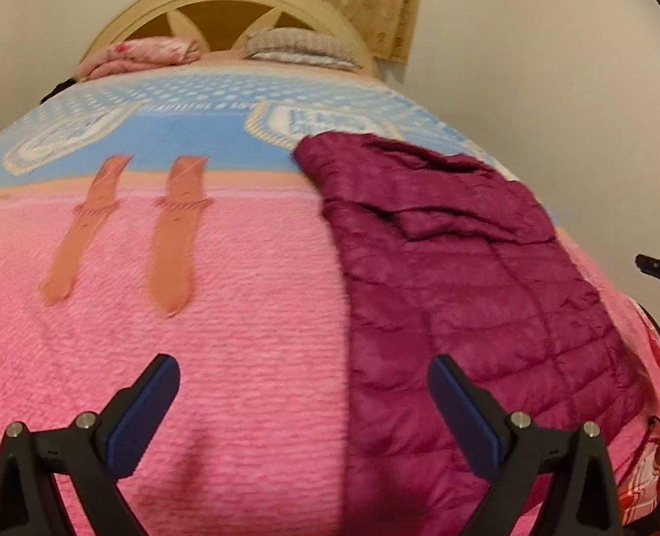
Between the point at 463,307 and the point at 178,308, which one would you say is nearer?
the point at 178,308

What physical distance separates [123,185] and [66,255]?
0.433 ft

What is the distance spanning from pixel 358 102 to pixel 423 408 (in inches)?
33.10

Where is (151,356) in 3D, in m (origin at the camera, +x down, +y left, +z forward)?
(0.063, 0.124, 0.177)

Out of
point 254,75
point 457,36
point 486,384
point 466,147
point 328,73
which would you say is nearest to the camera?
point 486,384

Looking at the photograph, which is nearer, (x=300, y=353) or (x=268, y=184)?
(x=300, y=353)

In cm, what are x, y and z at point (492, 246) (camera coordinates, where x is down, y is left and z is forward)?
(-2.8, -21.5, 35.2)

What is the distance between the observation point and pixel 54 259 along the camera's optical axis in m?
0.21

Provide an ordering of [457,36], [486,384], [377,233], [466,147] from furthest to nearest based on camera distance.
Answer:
[457,36] → [466,147] → [377,233] → [486,384]

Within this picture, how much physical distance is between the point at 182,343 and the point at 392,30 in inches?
79.95

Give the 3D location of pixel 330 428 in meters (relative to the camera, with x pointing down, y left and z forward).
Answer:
(0.104, -0.002, 0.175)

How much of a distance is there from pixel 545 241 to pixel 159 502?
558 mm

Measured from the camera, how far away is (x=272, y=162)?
0.41 metres

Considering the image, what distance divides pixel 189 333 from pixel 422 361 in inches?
6.95

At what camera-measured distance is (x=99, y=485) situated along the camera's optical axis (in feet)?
0.12

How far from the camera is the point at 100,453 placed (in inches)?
1.89

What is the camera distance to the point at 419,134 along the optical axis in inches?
26.68

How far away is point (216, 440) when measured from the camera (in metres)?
0.15

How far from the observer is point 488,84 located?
148.1 cm

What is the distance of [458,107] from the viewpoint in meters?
1.82

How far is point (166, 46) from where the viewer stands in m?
0.88

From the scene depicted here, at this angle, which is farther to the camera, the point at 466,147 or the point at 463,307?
the point at 466,147

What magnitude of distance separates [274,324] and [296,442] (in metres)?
0.09
